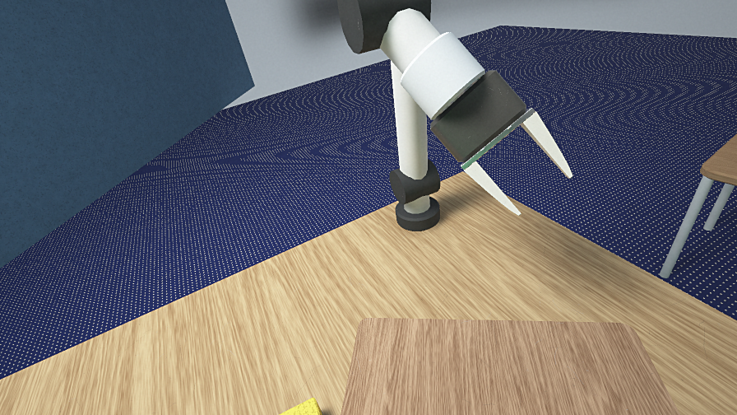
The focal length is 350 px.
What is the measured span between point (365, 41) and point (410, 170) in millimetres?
327

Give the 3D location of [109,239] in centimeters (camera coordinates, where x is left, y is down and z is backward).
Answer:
(161.8, 19.8, -216.5)

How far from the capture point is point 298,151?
2777 millimetres

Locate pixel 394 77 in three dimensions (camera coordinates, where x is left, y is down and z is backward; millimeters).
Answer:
(-42, -210, -562)

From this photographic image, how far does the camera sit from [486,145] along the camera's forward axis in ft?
1.219

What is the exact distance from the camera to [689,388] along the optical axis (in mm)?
414

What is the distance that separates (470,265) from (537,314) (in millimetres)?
138

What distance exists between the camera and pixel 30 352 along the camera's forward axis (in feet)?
4.944

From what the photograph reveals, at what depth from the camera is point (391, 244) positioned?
71.3cm

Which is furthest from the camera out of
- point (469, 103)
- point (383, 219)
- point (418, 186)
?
point (383, 219)

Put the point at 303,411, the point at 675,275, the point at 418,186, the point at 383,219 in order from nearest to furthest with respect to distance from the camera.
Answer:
the point at 303,411 < the point at 418,186 < the point at 383,219 < the point at 675,275

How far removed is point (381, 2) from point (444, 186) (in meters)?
0.559

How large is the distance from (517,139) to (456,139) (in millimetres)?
2204

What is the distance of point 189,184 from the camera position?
262.6 cm

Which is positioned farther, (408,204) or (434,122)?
(408,204)

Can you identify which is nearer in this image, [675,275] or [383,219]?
[383,219]

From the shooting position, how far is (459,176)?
87.9 cm

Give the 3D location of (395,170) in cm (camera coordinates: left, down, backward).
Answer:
(-5.3, -7.3, -68.8)

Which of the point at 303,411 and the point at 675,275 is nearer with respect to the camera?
the point at 303,411

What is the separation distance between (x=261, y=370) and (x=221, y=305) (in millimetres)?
181

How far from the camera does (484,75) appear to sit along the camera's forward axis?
359 mm

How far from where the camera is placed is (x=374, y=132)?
2835 mm

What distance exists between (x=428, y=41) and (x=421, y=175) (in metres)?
0.339
